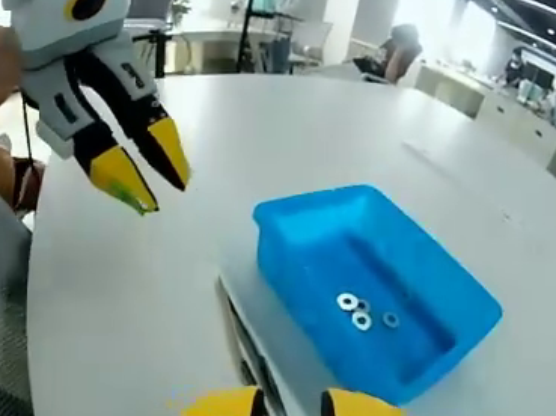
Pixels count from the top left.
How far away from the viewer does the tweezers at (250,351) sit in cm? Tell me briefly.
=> Looks like 19.1 cm.
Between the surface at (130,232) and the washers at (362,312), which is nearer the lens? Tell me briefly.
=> The washers at (362,312), by the look of it.
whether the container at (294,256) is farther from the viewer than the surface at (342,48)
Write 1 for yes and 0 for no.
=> 0
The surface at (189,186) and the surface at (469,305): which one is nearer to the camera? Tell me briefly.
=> The surface at (469,305), it seems.
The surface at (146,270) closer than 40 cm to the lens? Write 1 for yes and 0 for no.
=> 1
